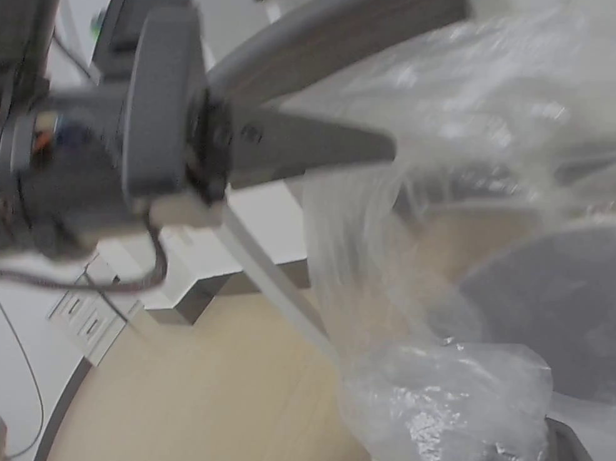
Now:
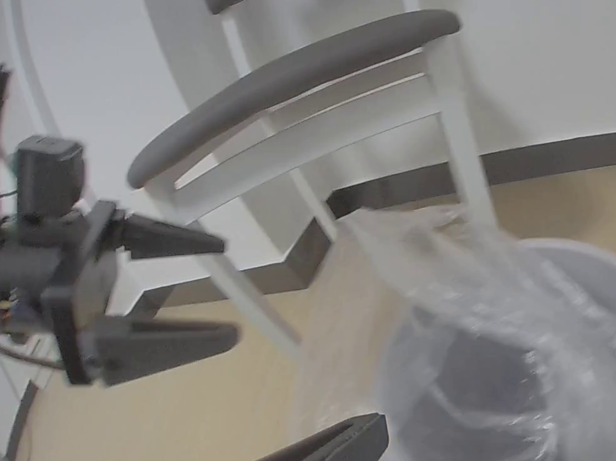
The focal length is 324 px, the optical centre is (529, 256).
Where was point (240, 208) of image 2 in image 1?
[282, 193]
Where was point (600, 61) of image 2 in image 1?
out of view
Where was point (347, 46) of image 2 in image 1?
out of view
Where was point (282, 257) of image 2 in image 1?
[325, 250]
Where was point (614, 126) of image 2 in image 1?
out of view
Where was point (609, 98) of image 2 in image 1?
out of view
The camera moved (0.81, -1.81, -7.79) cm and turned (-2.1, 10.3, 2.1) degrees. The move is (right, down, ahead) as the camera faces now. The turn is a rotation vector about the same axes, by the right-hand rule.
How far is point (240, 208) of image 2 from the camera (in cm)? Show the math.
Same point in image 1: (282, 193)
Lens distortion: too large to triangulate
Estimated depth ≈ 52.8 cm
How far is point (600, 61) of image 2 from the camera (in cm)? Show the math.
Same point in image 1: out of view, so can't triangulate
Estimated depth ≈ 65.9 cm
